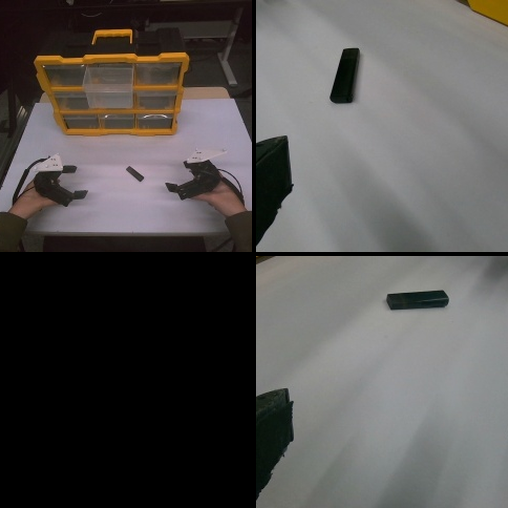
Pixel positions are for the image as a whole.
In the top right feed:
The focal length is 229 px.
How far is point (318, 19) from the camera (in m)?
0.267
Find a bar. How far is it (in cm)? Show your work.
Location: (344, 75)
Edges: (336, 74), (356, 77)
Size in the image = √((356 - 336)² + (77 - 74)²) = 20 px
Physical size ≈ 1.8 cm
Depth = focal length × physical size / size in the image = 229 × 1.8 / 20 = 20.6 cm
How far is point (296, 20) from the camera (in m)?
0.272
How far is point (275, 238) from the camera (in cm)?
13.8
